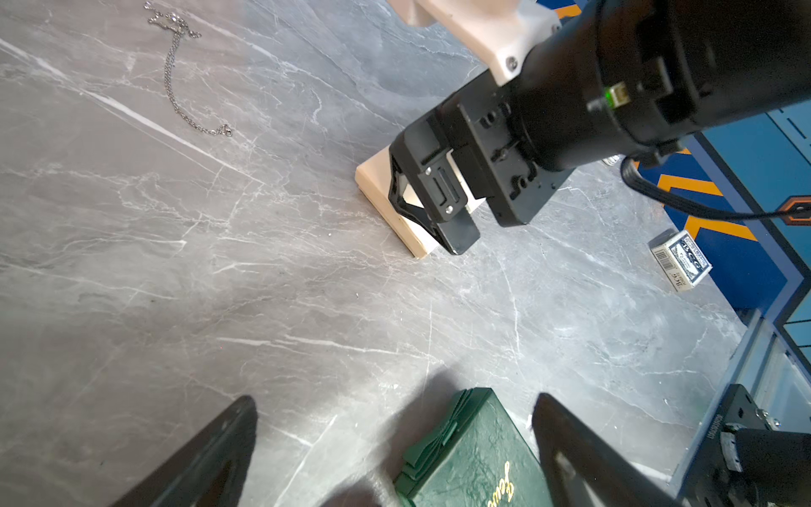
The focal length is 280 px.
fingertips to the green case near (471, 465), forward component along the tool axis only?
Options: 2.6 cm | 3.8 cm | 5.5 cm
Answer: 3.8 cm
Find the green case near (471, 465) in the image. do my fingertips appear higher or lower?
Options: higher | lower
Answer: higher
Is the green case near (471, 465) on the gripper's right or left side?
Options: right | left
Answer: right
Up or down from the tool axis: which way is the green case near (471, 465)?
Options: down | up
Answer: down
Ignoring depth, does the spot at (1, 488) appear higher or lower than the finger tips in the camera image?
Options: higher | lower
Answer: lower
